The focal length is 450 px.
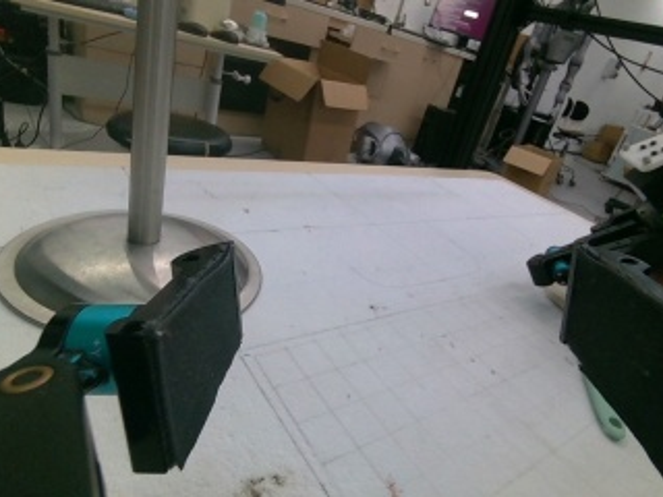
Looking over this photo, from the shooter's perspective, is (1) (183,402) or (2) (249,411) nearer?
(1) (183,402)

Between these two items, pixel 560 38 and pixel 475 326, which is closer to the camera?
pixel 475 326

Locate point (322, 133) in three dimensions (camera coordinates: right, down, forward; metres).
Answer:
(-0.045, -0.590, 2.314)

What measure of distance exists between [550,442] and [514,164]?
287.6cm

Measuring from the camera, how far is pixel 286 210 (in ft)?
1.392

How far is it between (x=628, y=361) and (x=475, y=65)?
61.81 inches

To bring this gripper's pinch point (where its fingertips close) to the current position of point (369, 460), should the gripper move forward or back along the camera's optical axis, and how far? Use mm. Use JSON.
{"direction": "forward", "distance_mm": 90}

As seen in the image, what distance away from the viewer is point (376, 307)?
1.034 ft

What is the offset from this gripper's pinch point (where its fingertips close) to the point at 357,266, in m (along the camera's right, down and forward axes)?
(0.005, 0.007, 0.249)

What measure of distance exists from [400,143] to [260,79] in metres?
0.886

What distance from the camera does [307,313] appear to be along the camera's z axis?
29.1 centimetres

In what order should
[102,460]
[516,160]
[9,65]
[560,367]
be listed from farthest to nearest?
[516,160]
[9,65]
[560,367]
[102,460]

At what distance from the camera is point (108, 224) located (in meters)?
0.307

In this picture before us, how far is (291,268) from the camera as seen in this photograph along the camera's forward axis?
13.24 inches

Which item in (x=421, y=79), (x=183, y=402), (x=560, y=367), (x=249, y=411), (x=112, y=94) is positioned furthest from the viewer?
(x=421, y=79)

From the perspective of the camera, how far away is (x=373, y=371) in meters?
0.256

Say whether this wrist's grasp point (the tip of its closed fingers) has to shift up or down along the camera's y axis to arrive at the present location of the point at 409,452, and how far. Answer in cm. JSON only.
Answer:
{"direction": "down", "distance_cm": 9.0}

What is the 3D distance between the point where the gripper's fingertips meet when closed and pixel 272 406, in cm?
13.3

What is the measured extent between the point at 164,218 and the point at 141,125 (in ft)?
0.354

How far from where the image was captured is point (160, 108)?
243 mm

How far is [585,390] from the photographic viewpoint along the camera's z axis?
28.4cm

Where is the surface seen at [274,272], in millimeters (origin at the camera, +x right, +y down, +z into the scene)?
(-40, 17, 325)

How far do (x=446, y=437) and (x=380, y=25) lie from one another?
3019mm

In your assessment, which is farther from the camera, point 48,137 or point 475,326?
point 48,137

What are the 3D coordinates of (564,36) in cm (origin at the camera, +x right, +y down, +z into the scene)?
(162.4, -148.1, 301.5)

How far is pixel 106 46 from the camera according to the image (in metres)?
2.000
